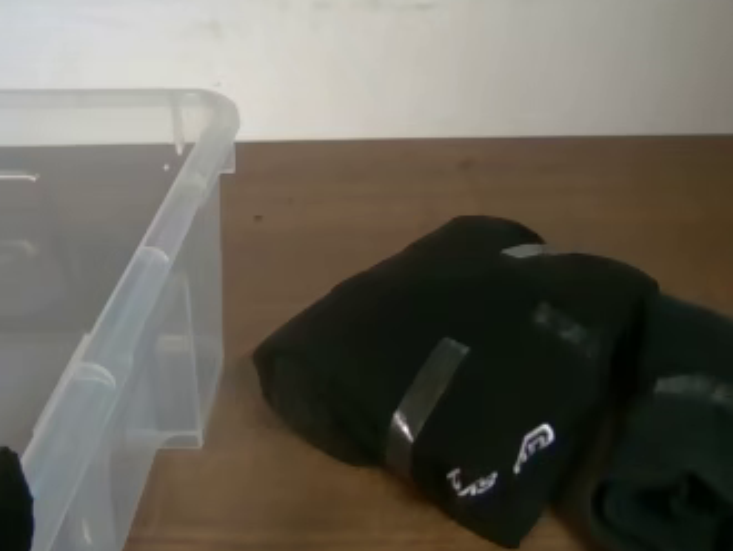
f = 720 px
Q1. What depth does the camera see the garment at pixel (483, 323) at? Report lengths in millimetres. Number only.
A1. 320

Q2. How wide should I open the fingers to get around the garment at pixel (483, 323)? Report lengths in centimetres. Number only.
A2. 13.2

